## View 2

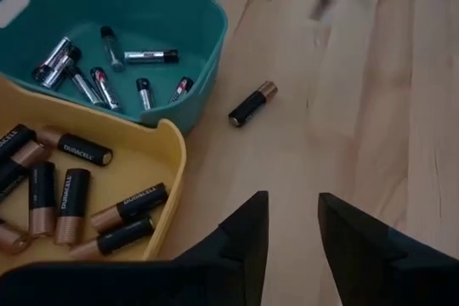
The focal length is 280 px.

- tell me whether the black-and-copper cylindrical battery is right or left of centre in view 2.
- left
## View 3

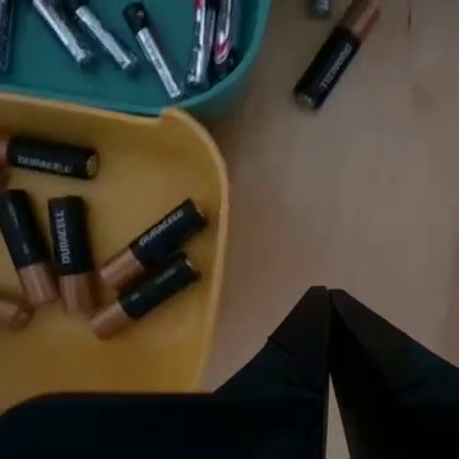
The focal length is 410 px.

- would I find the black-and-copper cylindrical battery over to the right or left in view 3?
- left
